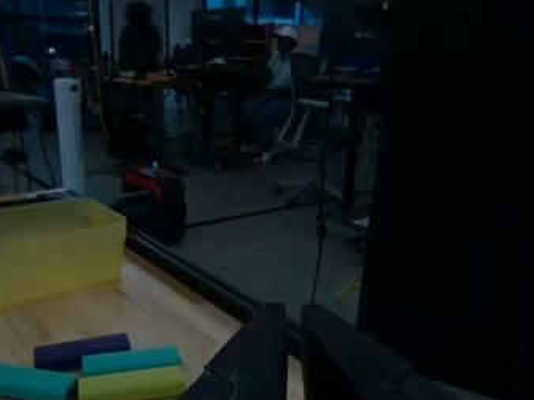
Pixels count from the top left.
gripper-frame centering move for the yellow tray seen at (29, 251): left by 8.7 in, down by 5.2 in
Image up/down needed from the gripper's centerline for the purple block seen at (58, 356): down
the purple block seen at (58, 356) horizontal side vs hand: left
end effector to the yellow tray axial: 14.5 in
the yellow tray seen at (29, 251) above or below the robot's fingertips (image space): above
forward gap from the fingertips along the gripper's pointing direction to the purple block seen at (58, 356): 9.9 in
